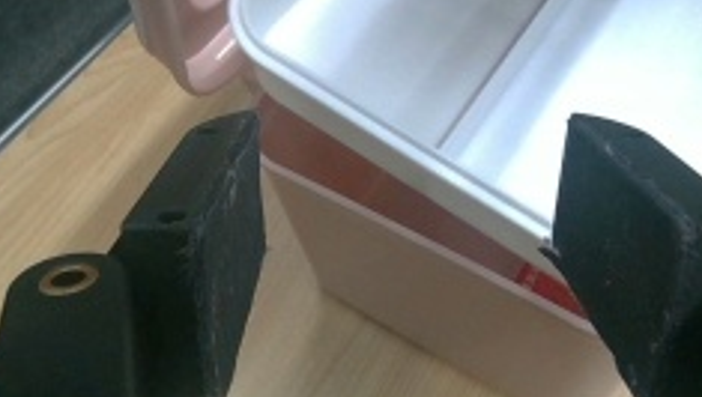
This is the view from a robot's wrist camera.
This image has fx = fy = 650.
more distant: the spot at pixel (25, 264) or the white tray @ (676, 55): spot at pixel (25, 264)
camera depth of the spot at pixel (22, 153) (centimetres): 40.1
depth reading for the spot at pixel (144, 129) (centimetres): 40.1
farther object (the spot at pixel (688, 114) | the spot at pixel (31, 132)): spot at pixel (31, 132)
